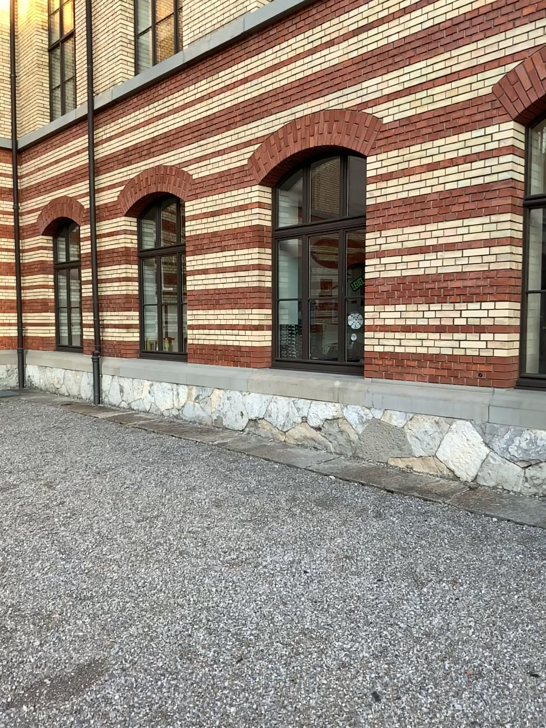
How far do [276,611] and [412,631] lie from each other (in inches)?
28.0

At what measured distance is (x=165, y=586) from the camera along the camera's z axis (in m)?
3.53

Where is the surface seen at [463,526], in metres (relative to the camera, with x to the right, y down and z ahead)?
(1.42, 1.26, 4.47)

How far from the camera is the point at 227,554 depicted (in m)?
3.98

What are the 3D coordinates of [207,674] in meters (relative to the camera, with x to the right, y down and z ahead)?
(-0.28, 1.40, 2.66)

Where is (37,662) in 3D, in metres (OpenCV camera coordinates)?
(-1.07, 1.40, 2.75)

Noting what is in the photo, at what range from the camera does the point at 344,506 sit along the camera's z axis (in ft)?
16.2

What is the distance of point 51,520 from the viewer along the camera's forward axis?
4.51 meters

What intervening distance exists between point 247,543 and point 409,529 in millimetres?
1207

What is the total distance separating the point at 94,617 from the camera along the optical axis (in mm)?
3164

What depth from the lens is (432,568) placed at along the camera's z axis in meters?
3.73

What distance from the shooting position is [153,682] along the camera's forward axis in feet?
8.54

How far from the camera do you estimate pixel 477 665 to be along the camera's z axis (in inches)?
107

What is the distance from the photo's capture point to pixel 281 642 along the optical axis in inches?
114
